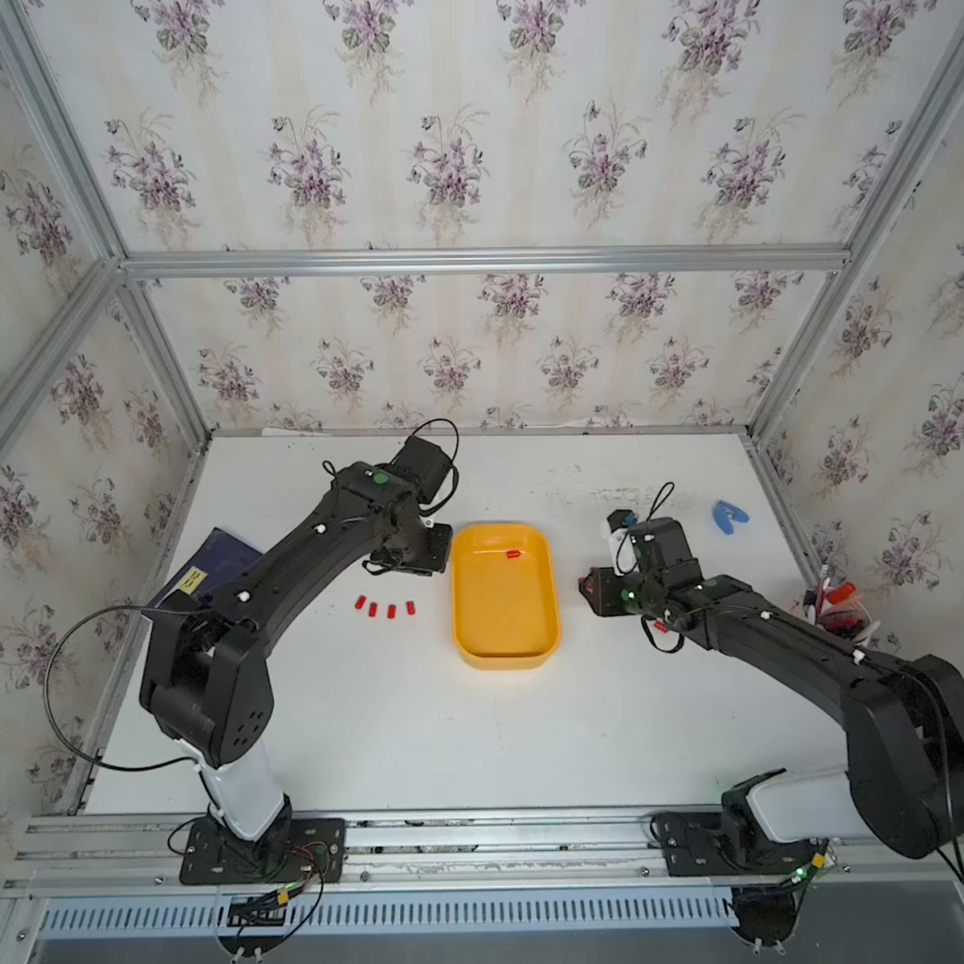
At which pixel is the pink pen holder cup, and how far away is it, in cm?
(843, 610), 86.1 cm
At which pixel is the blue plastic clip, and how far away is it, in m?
(722, 510), 1.084 m
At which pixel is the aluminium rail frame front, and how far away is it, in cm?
(585, 887), 72.7 cm
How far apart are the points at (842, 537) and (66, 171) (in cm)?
136.3
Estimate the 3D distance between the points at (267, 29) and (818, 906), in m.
1.293
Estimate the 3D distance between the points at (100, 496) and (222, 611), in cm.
62.0
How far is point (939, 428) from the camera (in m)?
0.848
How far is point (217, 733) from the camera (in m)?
0.459
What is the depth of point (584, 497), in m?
1.127
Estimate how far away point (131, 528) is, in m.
1.023
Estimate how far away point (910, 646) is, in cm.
89.7
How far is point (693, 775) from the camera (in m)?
0.812
